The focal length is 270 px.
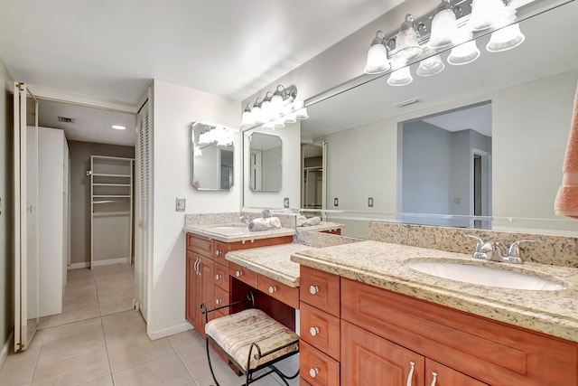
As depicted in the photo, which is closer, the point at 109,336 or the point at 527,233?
the point at 527,233

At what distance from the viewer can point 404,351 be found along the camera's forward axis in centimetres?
81

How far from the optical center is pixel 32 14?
143cm

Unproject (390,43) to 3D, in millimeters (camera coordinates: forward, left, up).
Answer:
(1437, -547, 802)

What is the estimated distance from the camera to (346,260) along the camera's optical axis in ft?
3.39

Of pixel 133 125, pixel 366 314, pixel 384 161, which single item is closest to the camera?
pixel 366 314

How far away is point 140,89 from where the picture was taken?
2463 mm

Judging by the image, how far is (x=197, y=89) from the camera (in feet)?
8.11

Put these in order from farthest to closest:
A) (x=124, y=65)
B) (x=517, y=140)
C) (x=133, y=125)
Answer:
(x=133, y=125) > (x=124, y=65) > (x=517, y=140)

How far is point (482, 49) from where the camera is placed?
1.17 metres

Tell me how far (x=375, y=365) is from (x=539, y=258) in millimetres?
740

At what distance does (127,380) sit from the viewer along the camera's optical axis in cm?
175

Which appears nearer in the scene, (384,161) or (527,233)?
(527,233)

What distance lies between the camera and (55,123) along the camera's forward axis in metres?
3.45

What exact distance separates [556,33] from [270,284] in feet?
5.27

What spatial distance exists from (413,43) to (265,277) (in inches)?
54.9

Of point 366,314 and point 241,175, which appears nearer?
point 366,314

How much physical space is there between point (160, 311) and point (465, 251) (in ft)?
7.62

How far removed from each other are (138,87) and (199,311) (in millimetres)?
2037

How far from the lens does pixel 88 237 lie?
451 cm

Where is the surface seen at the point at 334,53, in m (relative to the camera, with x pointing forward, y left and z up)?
(1.78, -0.30, 0.93)

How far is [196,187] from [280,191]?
2.59 feet

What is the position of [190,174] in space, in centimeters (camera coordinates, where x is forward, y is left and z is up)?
(246, 91, 17)
